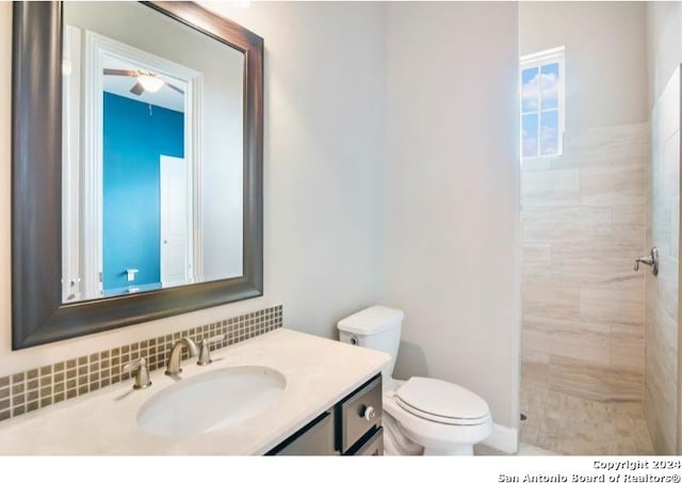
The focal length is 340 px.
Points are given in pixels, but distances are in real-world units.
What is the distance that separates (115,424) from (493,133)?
1.97 metres

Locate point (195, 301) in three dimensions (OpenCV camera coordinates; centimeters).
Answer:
(-48, 20, 114)

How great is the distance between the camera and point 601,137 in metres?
2.40

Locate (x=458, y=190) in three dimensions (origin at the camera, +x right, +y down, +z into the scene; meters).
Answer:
(0.67, -0.29, 1.95)

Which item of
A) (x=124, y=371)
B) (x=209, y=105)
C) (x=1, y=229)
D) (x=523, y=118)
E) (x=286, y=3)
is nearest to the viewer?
(x=1, y=229)

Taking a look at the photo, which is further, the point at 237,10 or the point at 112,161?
the point at 237,10

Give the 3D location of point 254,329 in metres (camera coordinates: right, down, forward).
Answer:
(-0.34, 0.34, 1.33)

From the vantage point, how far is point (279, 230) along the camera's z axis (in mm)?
1456

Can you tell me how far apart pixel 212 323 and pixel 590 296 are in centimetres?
260

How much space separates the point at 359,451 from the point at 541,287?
2.27 meters

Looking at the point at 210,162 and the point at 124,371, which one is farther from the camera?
the point at 210,162

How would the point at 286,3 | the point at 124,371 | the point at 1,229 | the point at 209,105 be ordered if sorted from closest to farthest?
the point at 1,229, the point at 124,371, the point at 209,105, the point at 286,3

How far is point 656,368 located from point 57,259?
2.69m

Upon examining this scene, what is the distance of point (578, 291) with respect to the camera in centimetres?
253

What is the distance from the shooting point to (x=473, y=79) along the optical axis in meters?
1.89

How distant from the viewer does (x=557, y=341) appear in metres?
2.62

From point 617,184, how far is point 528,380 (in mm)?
1585

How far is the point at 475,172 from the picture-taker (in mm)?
1893

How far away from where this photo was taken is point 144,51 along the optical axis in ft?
3.42

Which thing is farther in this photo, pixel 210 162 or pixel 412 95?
pixel 412 95

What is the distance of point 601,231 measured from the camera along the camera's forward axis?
2422mm

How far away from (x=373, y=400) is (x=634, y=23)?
9.87 feet

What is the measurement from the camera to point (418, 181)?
2.06m
